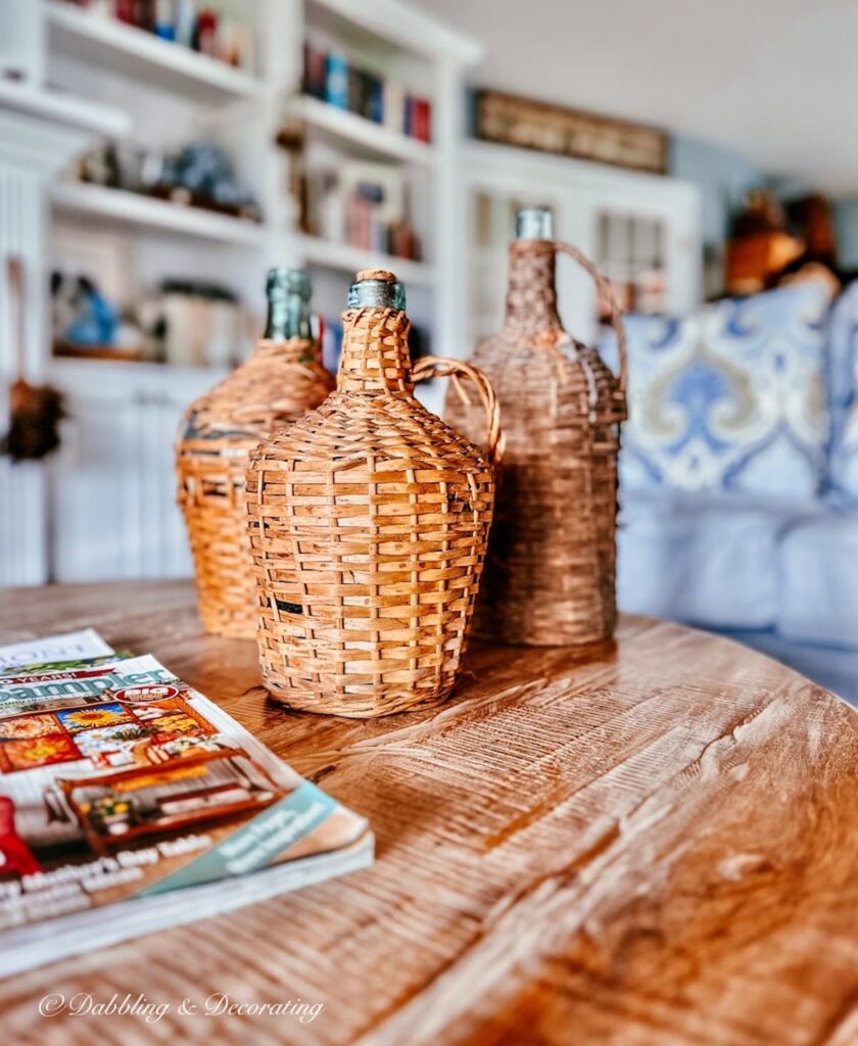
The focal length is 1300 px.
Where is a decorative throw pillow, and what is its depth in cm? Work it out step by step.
Location: (728, 396)
Endpoints: (621, 472), (824, 330)
Size in the image = sqrt((824 - 621)^2 + (472 - 330)^2) = 248 px
Real size ≈ 57.2 cm
Distance from the camera = focal length * real size / size in the image = 1300 * 57.2 / 248 = 299.8 cm
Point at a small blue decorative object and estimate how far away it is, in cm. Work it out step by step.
Location: (92, 318)
Endpoints: (87, 280), (93, 344)
Size in the image = sqrt((93 - 87)^2 + (344 - 280)^2) = 64 px
Real size ≈ 17.3 cm
Distance from the camera = focal length * real size / size in the image = 1300 * 17.3 / 64 = 351.4 cm
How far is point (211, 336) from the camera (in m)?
3.750
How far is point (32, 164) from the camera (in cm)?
311.2
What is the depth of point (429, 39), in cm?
427.6
